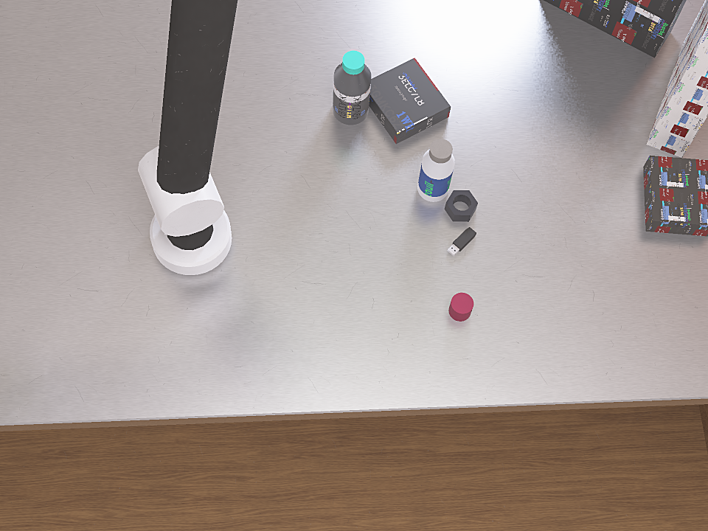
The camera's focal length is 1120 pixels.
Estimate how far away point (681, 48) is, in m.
1.682
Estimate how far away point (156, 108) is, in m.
1.605
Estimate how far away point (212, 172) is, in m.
1.566
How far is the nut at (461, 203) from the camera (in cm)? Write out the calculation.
Real span ≈ 4.4 cm
Edge pixels: (461, 190), (461, 221)
Span in pixels = 221 - 190 = 31 px
Depth = focal length * real span / span in pixels = 1120 * 4.4 / 31 = 159.0 cm
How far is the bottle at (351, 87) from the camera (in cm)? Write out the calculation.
Real span ≈ 5.0 cm
Edge pixels: (333, 86), (369, 89)
Span in pixels = sqrt((369 - 333)^2 + (89 - 86)^2) = 36 px
Depth = focal length * real span / span in pixels = 1120 * 5.0 / 36 = 155.6 cm
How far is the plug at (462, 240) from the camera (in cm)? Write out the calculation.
Real span ≈ 4.6 cm
Edge pixels: (450, 253), (473, 230)
Span in pixels = sqrt((473 - 450)^2 + (253 - 230)^2) = 33 px
Depth = focal length * real span / span in pixels = 1120 * 4.6 / 33 = 156.1 cm
